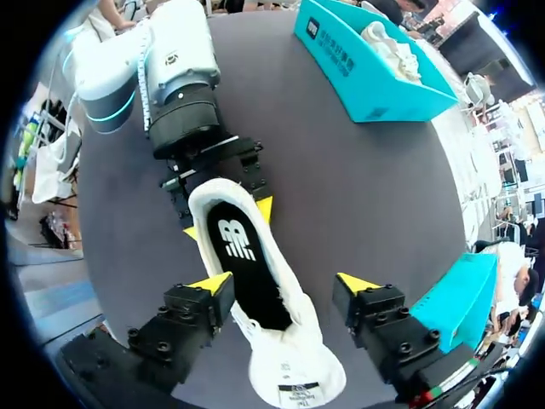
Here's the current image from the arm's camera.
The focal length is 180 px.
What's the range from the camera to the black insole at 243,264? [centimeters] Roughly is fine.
about 21 cm
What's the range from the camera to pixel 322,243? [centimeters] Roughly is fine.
about 27 cm
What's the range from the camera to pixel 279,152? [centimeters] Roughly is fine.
about 27 cm
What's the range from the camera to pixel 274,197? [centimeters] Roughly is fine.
about 26 cm
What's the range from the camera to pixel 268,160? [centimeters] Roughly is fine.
about 27 cm
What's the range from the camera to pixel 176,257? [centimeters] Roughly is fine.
about 23 cm
